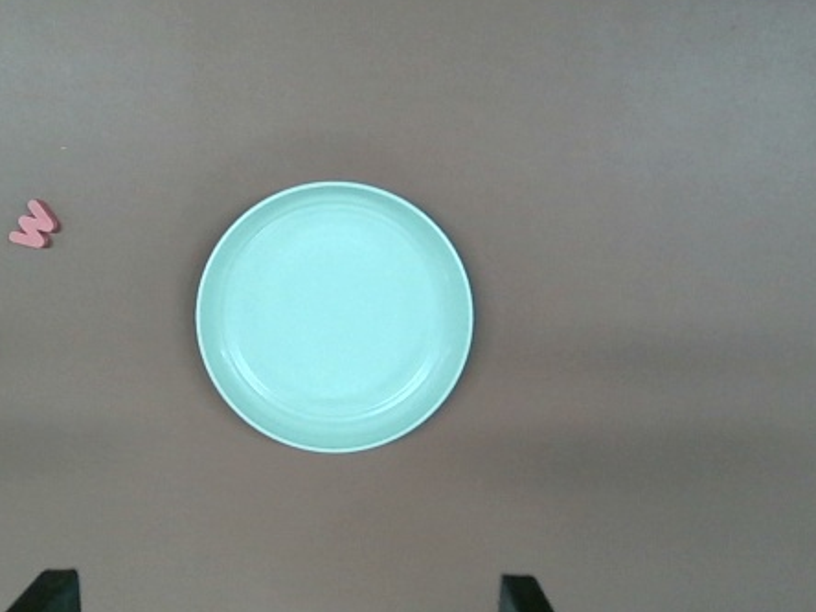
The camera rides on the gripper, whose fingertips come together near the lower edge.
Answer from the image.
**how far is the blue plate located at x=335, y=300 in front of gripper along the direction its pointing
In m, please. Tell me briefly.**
Roughly 0.369 metres ahead of the tips.

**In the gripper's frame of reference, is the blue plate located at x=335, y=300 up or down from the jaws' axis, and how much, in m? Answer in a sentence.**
Offset is 0.040 metres up.

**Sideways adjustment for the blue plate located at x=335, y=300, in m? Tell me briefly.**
Should be 0.009 metres to the right.

